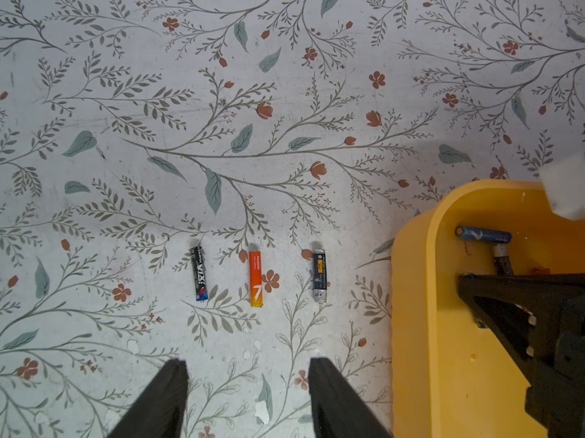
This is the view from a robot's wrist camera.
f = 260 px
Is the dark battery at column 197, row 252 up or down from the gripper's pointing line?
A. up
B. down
B

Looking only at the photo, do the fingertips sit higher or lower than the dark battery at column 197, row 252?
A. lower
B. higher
A

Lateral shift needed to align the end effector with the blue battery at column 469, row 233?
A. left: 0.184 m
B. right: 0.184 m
B

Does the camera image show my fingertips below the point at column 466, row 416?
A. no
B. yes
A

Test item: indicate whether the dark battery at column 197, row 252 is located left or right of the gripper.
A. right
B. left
B

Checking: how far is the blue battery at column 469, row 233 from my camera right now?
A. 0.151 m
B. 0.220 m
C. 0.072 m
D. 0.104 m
B

